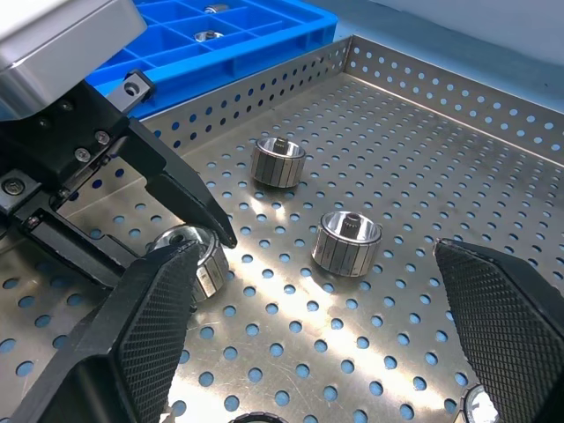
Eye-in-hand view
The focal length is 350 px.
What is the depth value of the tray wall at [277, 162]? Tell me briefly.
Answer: Somewhere near 24.0 cm.
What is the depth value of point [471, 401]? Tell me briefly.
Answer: Somewhere near 15.5 cm.
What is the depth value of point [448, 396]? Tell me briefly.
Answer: Somewhere near 16.7 cm.
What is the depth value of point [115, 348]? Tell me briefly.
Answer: Somewhere near 5.8 cm.
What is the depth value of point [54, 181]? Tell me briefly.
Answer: Somewhere near 13.4 cm.
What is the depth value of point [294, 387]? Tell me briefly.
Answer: Somewhere near 16.1 cm.
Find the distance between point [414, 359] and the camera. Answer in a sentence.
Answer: I'd estimate 17.8 cm.
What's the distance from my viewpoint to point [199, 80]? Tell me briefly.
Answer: 26.5 cm from the camera.
